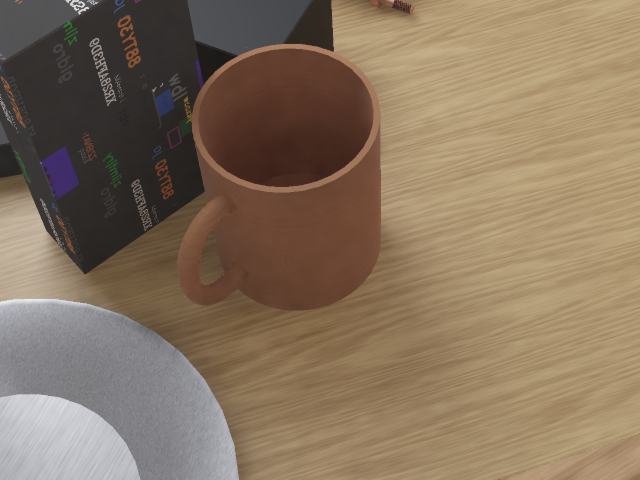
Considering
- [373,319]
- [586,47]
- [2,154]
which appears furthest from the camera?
[586,47]

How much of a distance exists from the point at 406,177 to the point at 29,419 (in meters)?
0.236

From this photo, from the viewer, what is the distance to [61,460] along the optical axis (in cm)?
59.6

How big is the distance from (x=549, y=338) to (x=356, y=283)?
10.1 cm

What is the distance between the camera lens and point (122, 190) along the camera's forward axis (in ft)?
2.064

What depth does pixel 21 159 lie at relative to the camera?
60.7 centimetres

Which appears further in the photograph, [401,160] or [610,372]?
[401,160]

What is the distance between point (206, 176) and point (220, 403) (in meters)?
0.115

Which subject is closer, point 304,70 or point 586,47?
point 304,70

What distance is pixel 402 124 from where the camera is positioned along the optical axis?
70.1 cm

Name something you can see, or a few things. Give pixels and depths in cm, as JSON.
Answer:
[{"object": "bolt", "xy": [395, 5], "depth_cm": 74.1}]

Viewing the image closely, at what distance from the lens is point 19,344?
0.622 m

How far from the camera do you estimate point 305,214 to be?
566mm

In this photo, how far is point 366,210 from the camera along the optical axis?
597 millimetres

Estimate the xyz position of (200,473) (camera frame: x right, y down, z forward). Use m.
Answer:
(-0.055, 0.108, 0.579)

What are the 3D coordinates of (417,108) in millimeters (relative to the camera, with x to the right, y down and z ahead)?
(55, -75, 707)

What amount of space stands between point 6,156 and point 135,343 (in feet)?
0.460

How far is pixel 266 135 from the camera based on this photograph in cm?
64.8
